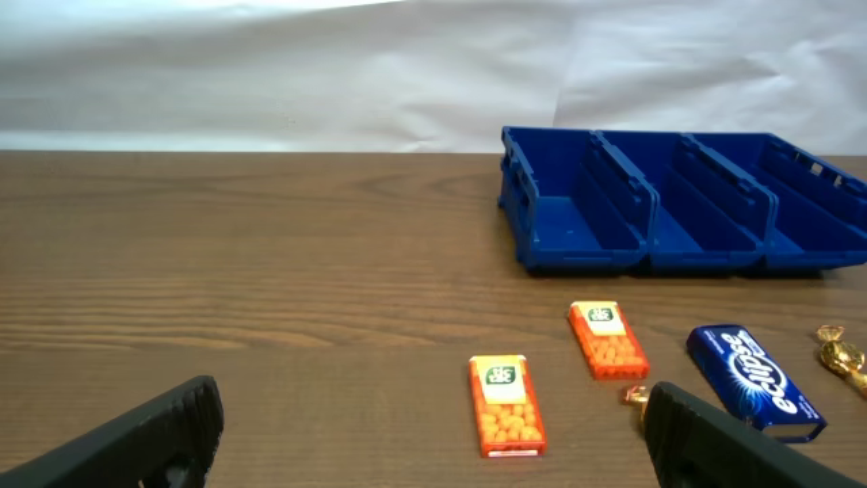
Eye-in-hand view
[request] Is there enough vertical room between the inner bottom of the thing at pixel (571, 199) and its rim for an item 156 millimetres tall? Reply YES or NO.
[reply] NO
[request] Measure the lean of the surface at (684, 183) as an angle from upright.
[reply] 3°
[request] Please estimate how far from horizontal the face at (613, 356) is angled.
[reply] 5°
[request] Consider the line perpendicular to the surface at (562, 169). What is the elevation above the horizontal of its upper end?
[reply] 1°
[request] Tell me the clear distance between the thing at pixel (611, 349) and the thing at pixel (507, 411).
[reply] 47 millimetres
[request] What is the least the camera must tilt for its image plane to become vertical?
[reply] 34°
